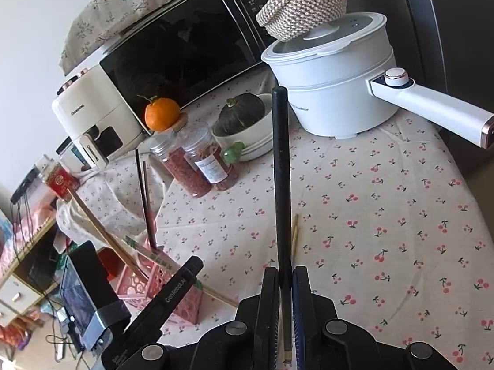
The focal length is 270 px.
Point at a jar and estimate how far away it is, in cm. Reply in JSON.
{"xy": [200, 147], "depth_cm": 45.0}
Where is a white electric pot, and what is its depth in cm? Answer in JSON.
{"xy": [345, 85], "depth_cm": 38.1}
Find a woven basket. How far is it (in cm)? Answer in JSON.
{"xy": [311, 1], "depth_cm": 33.1}
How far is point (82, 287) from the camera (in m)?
0.15
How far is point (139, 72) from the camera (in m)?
0.53
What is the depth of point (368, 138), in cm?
45.0
